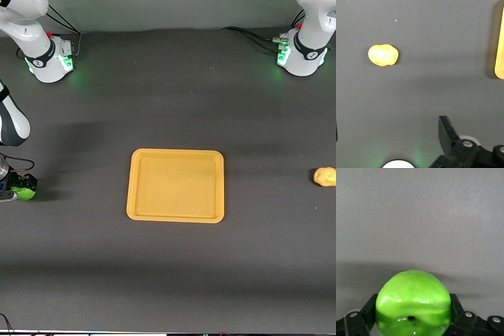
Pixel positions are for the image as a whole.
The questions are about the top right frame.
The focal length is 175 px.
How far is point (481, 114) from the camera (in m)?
0.642
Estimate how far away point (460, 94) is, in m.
0.622
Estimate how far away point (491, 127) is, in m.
0.656
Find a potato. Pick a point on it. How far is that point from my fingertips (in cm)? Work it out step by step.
Where the fingertips would meet: pixel (388, 127), depth ≈ 16.4 cm
Potato: pixel (383, 54), depth ≈ 52.7 cm
Forward = object depth − fingertip depth = 52.7 − 16.4 = 36.3 cm
Right of the fingertips ≈ -3.7 cm
Down from the fingertips ≈ -8.4 cm
Total distance = √(forward² + right² + down²) = √(36.3² + (-3.7)² + (-8.4)²) = 37.4 cm
